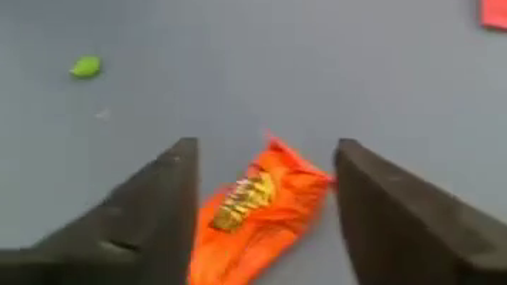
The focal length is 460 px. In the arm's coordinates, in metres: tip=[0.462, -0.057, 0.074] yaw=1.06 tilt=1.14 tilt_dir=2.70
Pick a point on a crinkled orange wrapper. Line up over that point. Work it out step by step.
Crinkled orange wrapper: at (258, 215)
Where the gripper would land: (289, 280)
Offset right in the image ≈ -0.009 m
Offset up in the image ≈ 0.018 m
Image right, in the arm's axes = (cos(yaw), sin(yaw)) = (cos(1.06), sin(1.06)) = (0.489, 0.872)
Image up, in the arm's axes = (-sin(yaw), cos(yaw)) = (-0.872, 0.489)
Move = offset right × image right + offset up × image up = -0.009 × (0.489, 0.872) + 0.018 × (-0.872, 0.489) = (-0.020, 0.001) m
Goal = tip + move = (0.462, -0.057) + (-0.020, 0.001) = (0.442, -0.056) m
Distance to move = √((-0.020)² + 0.001²) = 0.02002 m
Already lined up (within 0.02 m)? 0.02002 ≥ 0.02, so no
